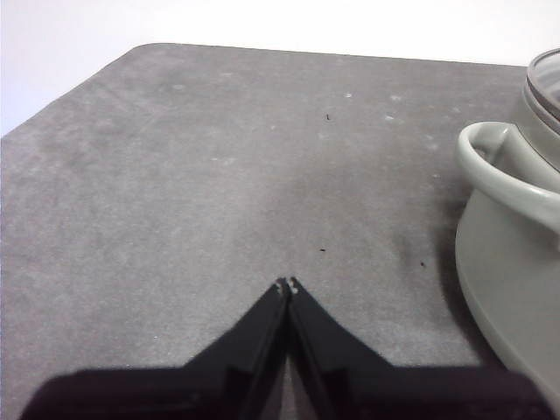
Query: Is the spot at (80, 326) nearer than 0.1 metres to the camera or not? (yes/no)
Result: no
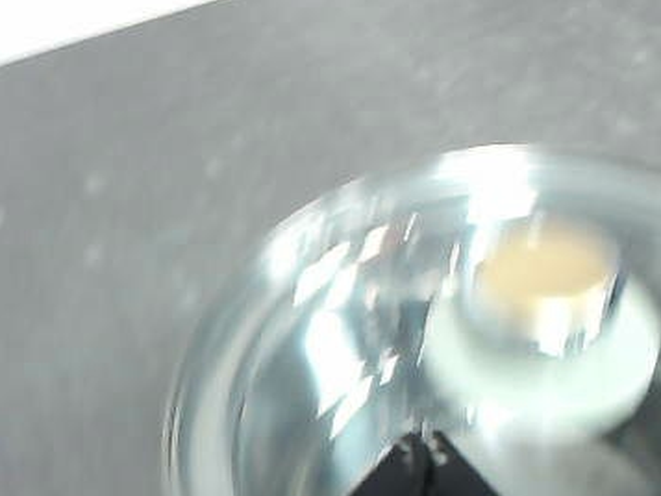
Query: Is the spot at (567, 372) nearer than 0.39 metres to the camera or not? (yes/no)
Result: yes
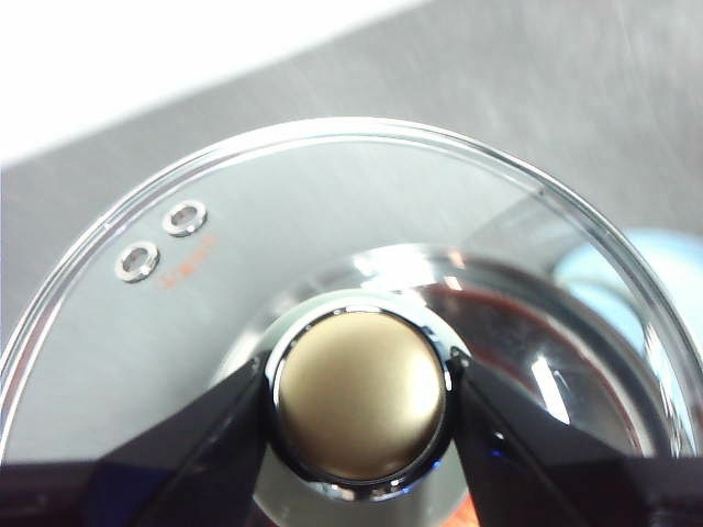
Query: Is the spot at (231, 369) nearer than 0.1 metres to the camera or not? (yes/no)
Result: no
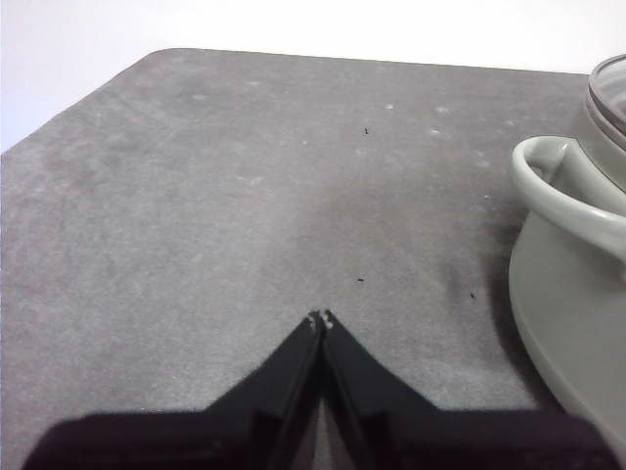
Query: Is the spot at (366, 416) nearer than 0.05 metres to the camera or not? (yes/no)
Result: no
